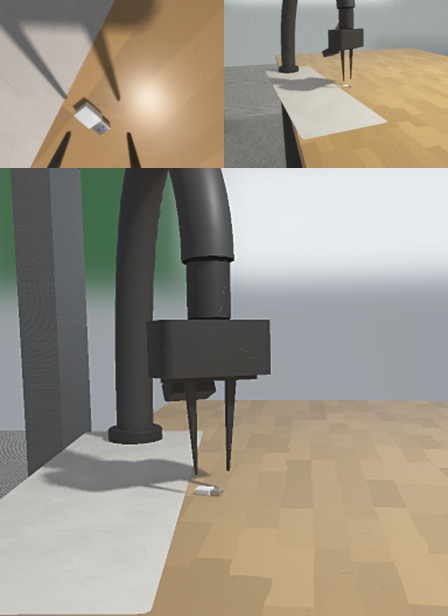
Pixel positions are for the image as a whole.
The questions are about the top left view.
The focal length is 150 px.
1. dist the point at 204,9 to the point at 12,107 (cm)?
15.7 centimeters.
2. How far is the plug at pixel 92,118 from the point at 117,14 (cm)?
7.8 centimeters.
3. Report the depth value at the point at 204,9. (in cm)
8.9 centimeters.
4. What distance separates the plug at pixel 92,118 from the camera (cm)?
11.8 centimeters.
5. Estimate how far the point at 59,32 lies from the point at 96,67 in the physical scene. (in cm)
3.3 centimeters.
